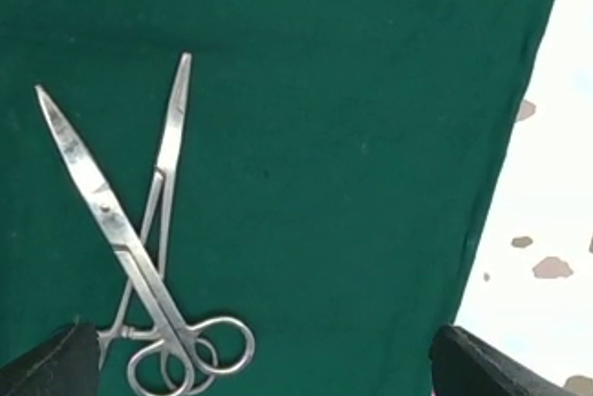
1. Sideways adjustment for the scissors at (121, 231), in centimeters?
left by 5.5
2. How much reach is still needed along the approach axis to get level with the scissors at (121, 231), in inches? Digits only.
3.9
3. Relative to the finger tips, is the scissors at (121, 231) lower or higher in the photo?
higher
